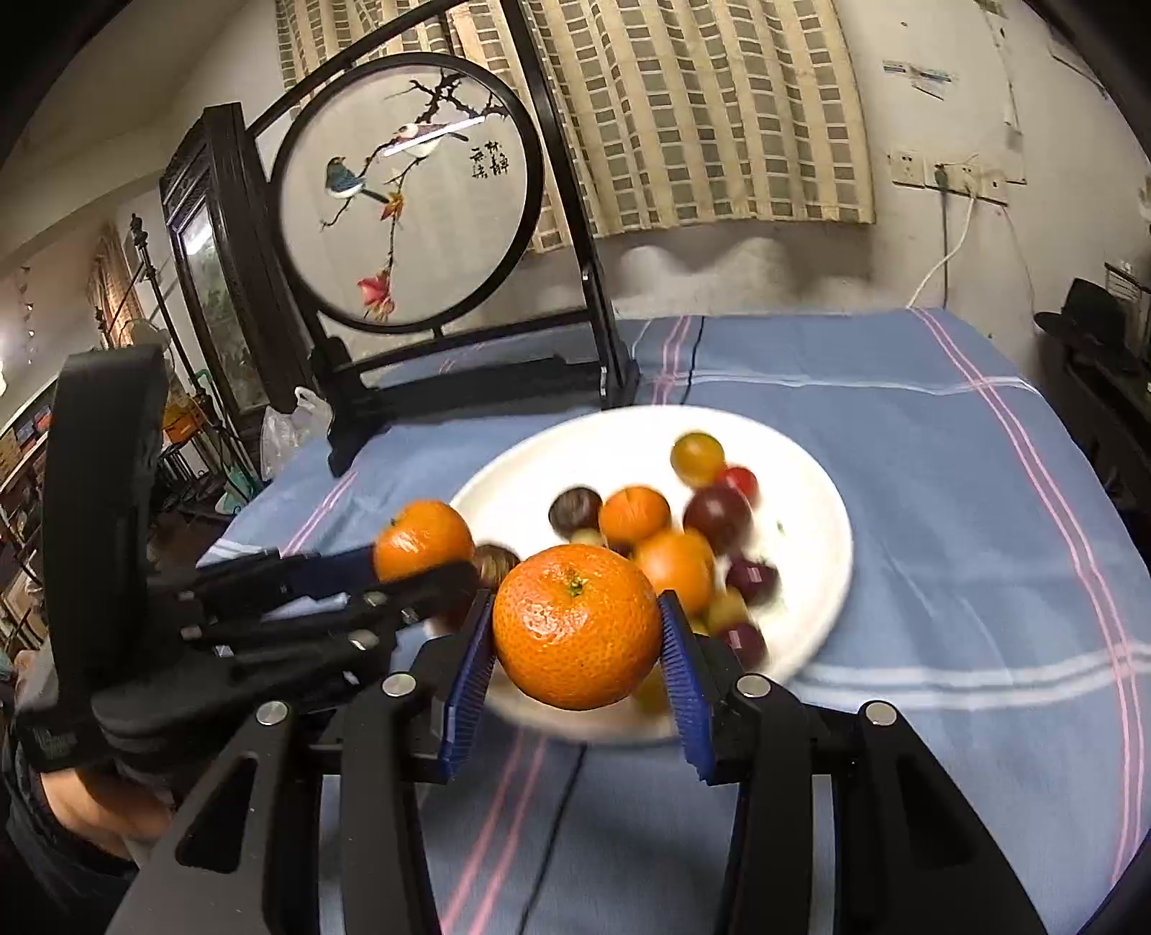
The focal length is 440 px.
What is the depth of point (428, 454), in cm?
44.3
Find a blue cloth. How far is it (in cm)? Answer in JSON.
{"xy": [908, 426], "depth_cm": 29.4}
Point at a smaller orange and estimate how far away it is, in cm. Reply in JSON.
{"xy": [633, 514], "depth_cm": 25.4}
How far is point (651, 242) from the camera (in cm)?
90.4
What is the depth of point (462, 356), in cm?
63.3
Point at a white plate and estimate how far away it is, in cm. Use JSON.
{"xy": [613, 449], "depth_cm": 34.3}
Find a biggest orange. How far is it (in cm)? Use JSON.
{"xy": [573, 615], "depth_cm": 10.1}
